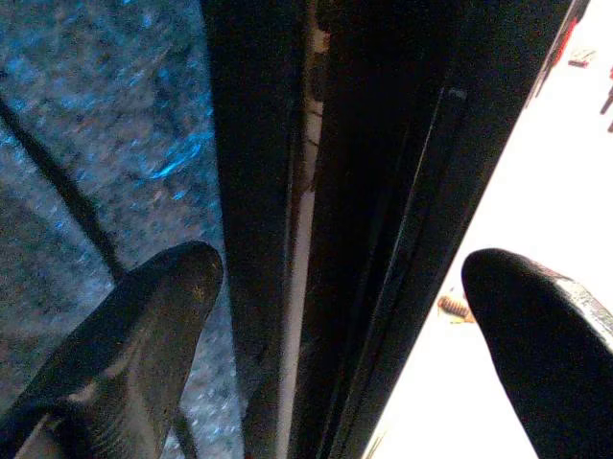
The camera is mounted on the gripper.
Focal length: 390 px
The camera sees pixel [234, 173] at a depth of 4.0 inches.
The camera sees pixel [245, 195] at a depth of 4.2 inches.
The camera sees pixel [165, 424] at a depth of 2.8 inches.
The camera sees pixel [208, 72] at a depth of 3.3 inches.
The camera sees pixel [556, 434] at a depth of 2.7 inches.
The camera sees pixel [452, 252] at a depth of 4.7 inches.
